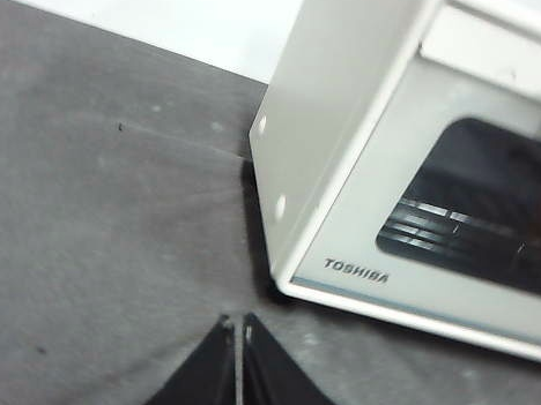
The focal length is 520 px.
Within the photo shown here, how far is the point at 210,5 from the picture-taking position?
0.645 metres

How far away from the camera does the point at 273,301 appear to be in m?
0.333

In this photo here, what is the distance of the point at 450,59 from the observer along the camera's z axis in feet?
0.742

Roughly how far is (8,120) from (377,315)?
0.977 ft

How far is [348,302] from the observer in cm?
30.3

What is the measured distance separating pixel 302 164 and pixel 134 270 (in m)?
0.118

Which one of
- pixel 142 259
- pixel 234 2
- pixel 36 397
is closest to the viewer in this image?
pixel 36 397

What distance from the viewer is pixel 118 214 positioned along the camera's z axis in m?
0.345

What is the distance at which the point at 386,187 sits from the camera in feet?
0.857

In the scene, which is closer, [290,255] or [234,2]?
[290,255]

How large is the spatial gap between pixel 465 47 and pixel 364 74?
0.054 metres

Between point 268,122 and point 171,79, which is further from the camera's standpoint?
point 171,79

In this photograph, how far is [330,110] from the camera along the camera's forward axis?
0.298 m

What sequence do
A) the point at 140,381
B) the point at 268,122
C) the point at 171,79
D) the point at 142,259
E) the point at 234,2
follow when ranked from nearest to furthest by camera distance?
the point at 140,381, the point at 142,259, the point at 268,122, the point at 171,79, the point at 234,2

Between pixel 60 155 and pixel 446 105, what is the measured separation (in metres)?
0.268

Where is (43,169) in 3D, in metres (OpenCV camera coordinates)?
(-0.156, -0.023, 0.353)

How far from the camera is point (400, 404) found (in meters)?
0.304

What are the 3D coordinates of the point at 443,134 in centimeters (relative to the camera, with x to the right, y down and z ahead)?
(7.9, -3.1, 24.7)

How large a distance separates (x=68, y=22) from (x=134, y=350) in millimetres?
486

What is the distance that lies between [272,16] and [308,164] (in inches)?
16.28

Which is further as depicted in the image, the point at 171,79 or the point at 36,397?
the point at 171,79

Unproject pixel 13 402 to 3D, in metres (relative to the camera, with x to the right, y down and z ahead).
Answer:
(-0.106, 0.083, 0.212)

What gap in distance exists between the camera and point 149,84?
0.550m
